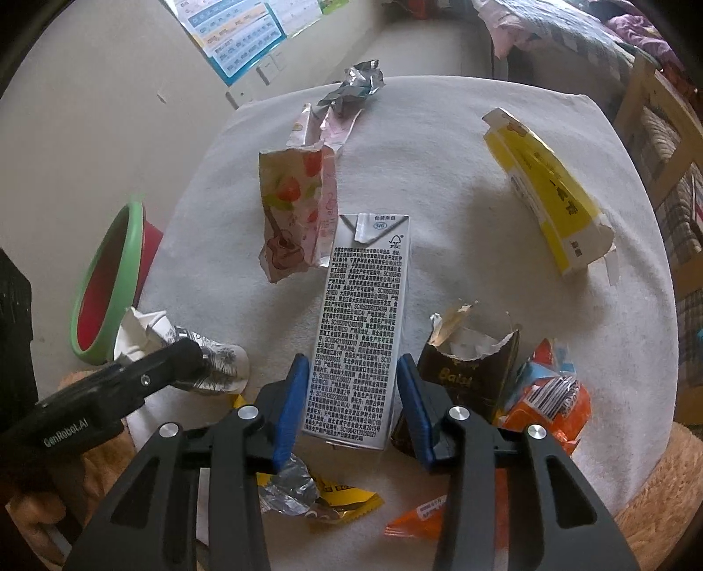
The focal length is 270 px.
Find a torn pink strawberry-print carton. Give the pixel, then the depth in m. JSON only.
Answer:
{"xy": [294, 215], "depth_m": 0.131}

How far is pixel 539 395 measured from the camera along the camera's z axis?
8.3 centimetres

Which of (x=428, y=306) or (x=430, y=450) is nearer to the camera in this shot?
(x=430, y=450)

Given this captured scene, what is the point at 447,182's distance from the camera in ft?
0.608

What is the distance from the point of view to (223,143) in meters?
0.297

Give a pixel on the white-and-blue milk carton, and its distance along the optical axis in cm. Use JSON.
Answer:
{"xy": [360, 325], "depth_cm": 11.5}

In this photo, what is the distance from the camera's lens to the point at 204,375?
14.3cm

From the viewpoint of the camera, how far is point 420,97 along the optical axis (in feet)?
0.744

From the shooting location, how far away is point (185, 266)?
9.32 inches

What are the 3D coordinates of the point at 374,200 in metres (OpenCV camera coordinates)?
(0.017, -0.073, 0.197)

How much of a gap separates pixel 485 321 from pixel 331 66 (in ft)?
4.549

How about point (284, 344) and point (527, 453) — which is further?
point (284, 344)

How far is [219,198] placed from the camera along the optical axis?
0.836ft

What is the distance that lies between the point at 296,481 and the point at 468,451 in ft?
0.331

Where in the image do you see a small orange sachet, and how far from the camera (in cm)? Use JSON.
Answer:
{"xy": [417, 518], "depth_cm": 10.4}

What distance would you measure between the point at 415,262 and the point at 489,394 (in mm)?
96

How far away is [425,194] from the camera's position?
7.36 inches

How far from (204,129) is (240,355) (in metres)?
0.690

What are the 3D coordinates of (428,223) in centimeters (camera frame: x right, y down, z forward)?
(5.3, -5.0, 17.9)

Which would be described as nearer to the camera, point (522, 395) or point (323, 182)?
point (522, 395)

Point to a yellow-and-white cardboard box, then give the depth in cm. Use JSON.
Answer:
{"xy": [553, 193], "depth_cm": 12.0}

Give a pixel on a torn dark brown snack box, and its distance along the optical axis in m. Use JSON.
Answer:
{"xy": [470, 373], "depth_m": 0.122}
